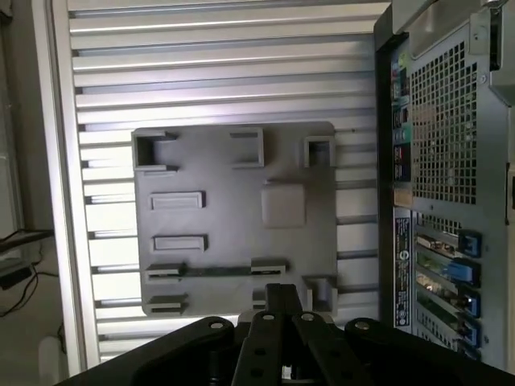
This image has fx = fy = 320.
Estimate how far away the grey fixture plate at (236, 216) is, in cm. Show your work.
Actual size ≈ 21.4 cm
Edges: (138, 223), (334, 216)
Apparent size = √((334 - 138)² + (223 - 216)²) = 196 px
Distance = focal length × actual size / apparent size = 320 × 21.4 / 196 = 34.9 cm
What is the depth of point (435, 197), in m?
0.256
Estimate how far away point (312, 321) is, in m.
0.105
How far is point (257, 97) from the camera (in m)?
0.343
